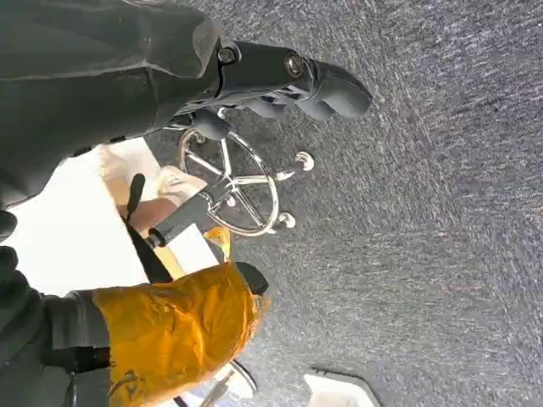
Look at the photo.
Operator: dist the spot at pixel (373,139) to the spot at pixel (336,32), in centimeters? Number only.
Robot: 20.9
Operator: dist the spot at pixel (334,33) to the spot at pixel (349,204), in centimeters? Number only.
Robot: 36.3
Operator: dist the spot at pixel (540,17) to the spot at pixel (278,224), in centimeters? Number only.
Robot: 69.3
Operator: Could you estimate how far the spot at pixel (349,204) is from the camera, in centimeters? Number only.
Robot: 84.2
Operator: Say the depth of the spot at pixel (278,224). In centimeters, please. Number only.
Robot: 101.3
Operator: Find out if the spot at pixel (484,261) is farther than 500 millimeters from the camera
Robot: yes
